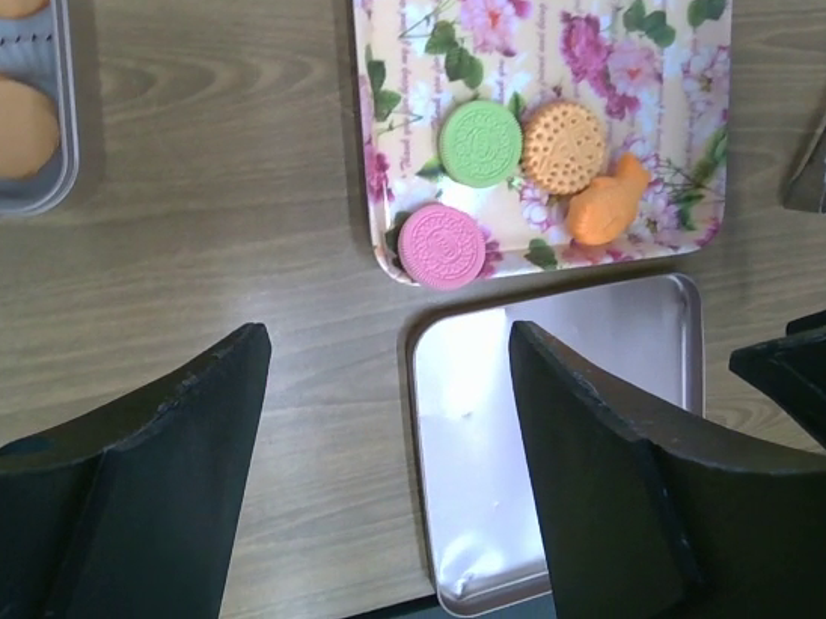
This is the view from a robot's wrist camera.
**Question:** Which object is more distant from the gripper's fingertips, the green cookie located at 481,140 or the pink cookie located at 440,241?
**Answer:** The green cookie

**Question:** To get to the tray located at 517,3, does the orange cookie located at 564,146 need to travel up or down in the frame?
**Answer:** Up

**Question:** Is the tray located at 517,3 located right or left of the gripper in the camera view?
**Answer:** Right

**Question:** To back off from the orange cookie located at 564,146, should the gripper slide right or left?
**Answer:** Left

